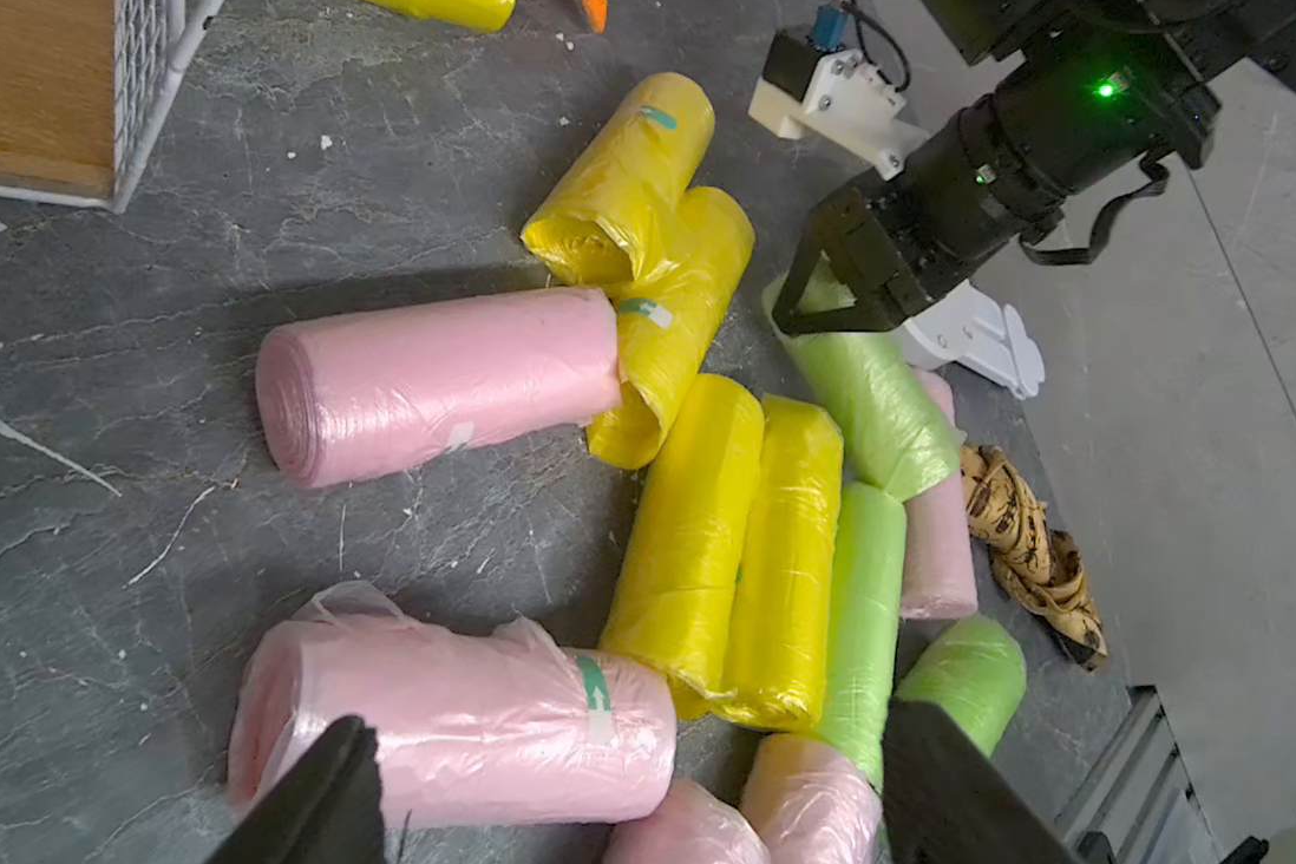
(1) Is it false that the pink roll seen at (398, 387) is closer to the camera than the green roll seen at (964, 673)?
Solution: no
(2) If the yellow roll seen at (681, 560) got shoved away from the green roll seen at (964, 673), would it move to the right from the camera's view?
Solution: no
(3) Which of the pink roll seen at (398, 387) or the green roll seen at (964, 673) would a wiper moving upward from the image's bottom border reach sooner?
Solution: the green roll
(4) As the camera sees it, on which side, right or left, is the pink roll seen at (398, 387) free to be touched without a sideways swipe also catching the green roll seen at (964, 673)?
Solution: left
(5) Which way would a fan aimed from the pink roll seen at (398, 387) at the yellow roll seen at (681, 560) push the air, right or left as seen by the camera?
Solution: right
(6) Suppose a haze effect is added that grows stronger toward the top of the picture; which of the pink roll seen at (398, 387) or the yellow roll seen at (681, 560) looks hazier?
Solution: the pink roll
